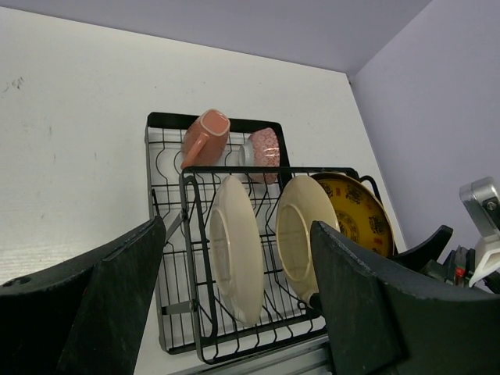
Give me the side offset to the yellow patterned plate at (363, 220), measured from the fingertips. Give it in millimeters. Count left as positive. -136
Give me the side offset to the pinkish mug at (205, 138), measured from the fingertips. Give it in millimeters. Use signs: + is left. +72
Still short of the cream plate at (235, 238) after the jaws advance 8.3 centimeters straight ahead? No.
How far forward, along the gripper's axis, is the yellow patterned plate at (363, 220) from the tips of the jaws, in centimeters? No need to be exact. 12
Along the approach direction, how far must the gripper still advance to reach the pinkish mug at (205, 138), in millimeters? 320
